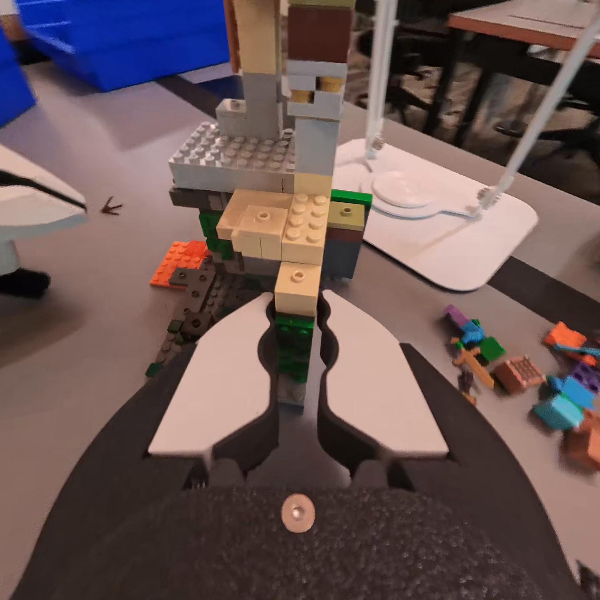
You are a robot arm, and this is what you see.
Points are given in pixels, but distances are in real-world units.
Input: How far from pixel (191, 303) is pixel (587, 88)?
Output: 173.0 cm
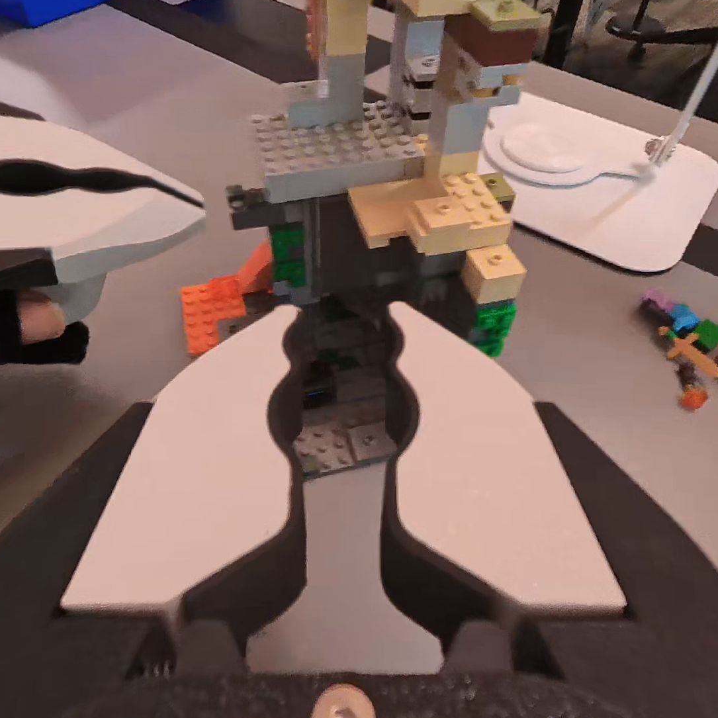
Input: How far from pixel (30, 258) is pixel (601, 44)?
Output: 271.4 cm
